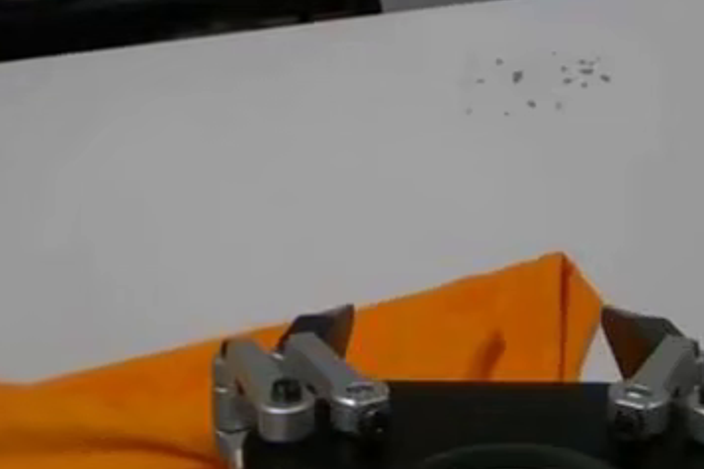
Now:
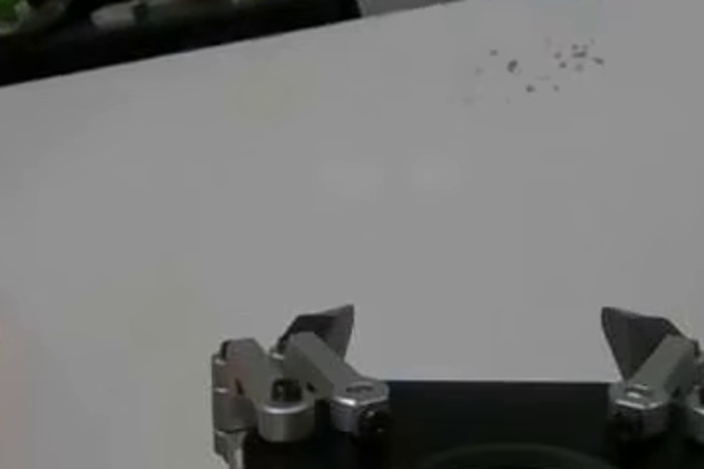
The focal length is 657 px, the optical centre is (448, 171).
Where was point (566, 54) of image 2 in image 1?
[573, 69]
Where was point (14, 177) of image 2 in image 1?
[22, 157]
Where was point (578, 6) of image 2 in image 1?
[593, 18]
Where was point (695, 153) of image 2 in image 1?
[697, 184]
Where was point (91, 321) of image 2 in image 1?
[86, 313]
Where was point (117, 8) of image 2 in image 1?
out of view
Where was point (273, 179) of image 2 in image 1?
[275, 179]
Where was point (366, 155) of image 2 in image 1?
[368, 161]
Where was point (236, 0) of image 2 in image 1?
out of view
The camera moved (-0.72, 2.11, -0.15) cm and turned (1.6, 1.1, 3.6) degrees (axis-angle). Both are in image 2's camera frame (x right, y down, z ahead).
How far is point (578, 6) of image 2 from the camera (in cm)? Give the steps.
Match in image 1: (593, 18)
Lens distortion: small
Without the rotation = (593, 18) rotated by (-1.6, -1.1, -3.6) degrees = (570, 29)
Disparity in y = 29 − 6 = 23 px
Pixels from centre = 29 − 171 = -142 px
Depth = (focal length × move down − pixels from centre × move ahead) / disparity = (657 × 2.11 − (-142) × (-0.15)) / 23 = (1386.27 − 21.3) / 23 = 1364.97 / 23 = 59.3 cm
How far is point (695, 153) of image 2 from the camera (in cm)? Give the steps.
Match in image 1: (697, 184)
Lens distortion: small
Without the rotation = (697, 184) rotated by (-1.6, -1.1, -3.6) degrees = (684, 187)
Disparity in y = 187 − 153 = 34 px
Pixels from centre = 187 − 171 = 16 px
Depth = (focal length × move down − pixels from centre × move ahead) / disparity = (657 × 2.11 − 16 × (-0.15)) / 34 = (1386.27 − (-2.4)) / 34 = 1388.67 / 34 = 40.8 cm
